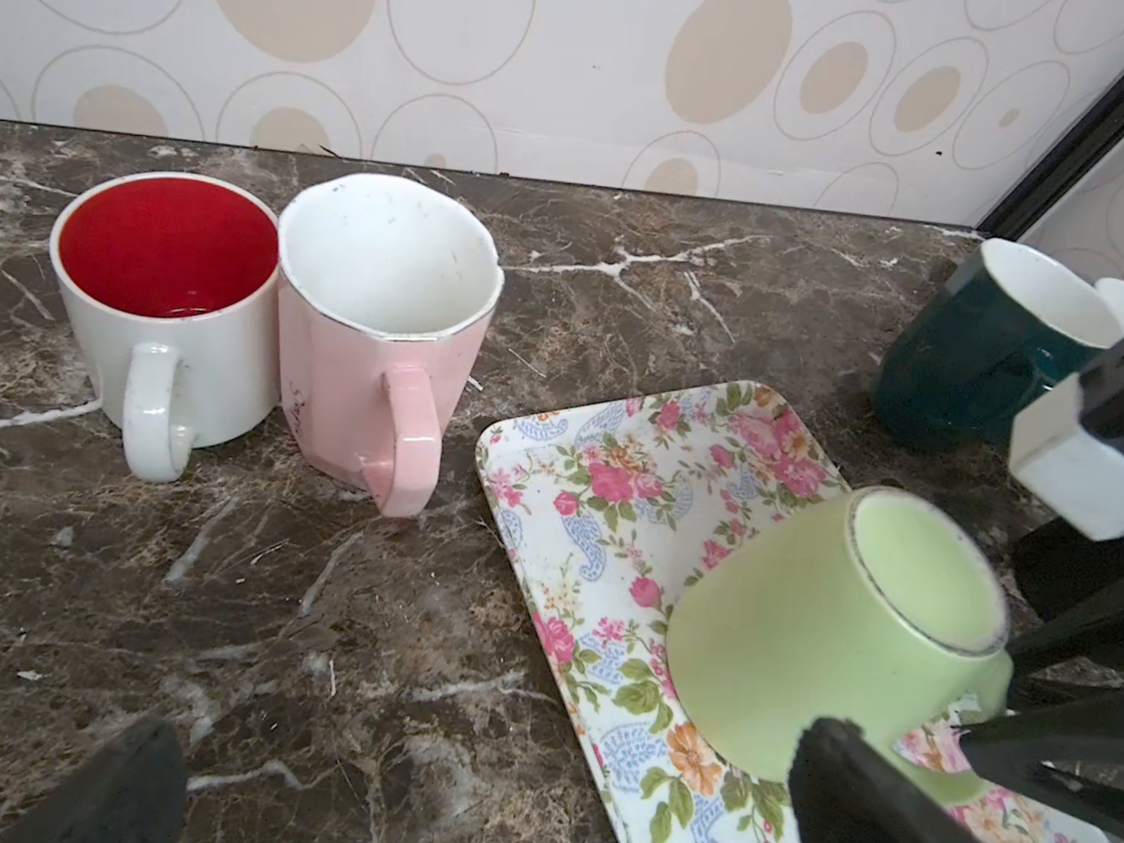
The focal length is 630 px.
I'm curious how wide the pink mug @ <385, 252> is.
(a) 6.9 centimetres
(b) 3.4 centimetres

a

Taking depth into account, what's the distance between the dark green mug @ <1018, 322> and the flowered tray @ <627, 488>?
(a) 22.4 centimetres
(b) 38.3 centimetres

a

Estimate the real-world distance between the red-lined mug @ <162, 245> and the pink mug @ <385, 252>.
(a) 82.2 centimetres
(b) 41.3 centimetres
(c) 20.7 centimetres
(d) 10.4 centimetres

d

